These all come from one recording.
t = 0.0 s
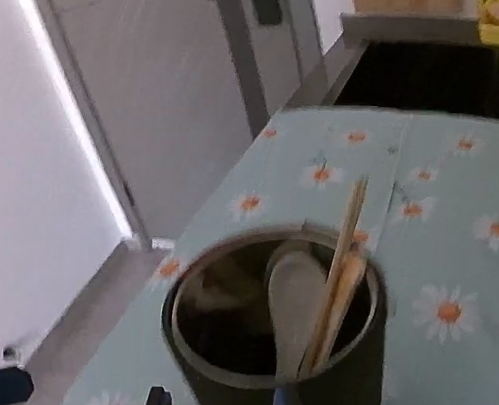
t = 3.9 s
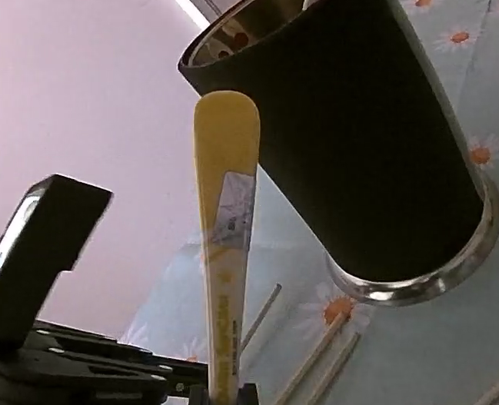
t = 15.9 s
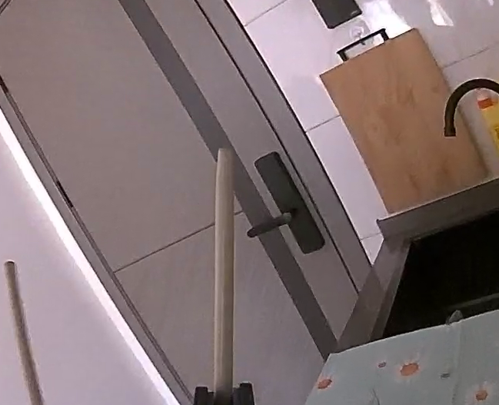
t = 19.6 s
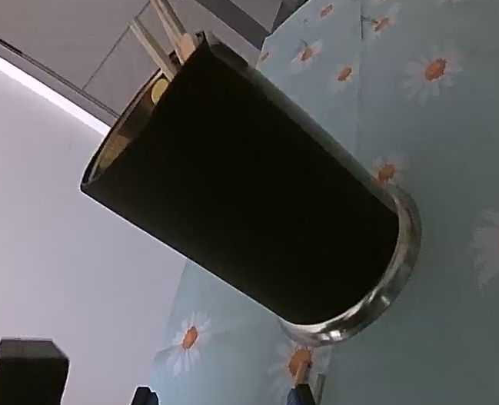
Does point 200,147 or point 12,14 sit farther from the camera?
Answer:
Point 12,14 lies farther out.
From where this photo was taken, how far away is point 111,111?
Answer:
Depth: 1704 millimetres.
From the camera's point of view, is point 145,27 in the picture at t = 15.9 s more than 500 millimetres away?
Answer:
yes
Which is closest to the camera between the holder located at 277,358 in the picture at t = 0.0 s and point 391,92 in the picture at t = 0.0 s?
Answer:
The closer one is the holder located at 277,358 in the picture at t = 0.0 s.
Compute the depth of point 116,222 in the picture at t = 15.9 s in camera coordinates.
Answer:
Point 116,222 in the picture at t = 15.9 s sits about 1525 millimetres away.
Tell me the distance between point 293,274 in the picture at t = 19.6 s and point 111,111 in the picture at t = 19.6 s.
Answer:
Estimated: 1603 millimetres.
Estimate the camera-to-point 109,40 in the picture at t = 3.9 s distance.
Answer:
Approximately 1516 millimetres.
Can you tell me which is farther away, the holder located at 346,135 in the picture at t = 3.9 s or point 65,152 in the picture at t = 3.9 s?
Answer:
It's point 65,152 in the picture at t = 3.9 s.
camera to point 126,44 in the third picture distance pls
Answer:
The depth is 1281 millimetres.
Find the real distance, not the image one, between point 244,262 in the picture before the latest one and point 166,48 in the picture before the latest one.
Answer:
It's about 649 millimetres.
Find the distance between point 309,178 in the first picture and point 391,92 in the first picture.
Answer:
roughly 589 millimetres
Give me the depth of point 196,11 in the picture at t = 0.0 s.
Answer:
It's 1289 millimetres away.
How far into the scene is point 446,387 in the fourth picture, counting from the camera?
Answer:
That's 192 millimetres.
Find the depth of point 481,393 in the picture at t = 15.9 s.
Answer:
Point 481,393 in the picture at t = 15.9 s sits about 449 millimetres away.
